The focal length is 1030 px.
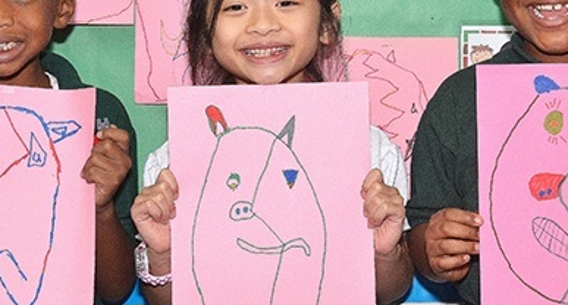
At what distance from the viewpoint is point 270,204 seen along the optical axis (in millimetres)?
1420

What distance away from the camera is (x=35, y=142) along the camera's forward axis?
4.81 feet

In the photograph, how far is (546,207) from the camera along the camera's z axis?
1386 mm

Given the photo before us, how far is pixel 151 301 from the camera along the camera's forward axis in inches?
63.0

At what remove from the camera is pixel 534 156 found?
1391 mm

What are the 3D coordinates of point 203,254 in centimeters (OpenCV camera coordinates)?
(-11, 14, 142)

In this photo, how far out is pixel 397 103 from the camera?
180cm

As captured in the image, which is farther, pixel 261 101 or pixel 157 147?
pixel 157 147

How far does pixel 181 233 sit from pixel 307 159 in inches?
7.9

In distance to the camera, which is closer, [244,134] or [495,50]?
[244,134]

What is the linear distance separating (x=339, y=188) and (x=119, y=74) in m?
0.57

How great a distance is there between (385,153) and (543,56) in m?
0.28

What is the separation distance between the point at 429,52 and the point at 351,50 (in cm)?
14

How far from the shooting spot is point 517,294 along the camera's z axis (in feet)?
4.54

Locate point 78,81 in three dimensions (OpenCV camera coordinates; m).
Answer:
(-0.32, -0.11, 1.62)

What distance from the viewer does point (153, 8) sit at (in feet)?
5.87

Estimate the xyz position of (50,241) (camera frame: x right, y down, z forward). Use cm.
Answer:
(-33, 12, 145)

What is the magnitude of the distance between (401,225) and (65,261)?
47cm

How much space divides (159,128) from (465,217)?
2.15ft

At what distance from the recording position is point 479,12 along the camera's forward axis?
1.79 m
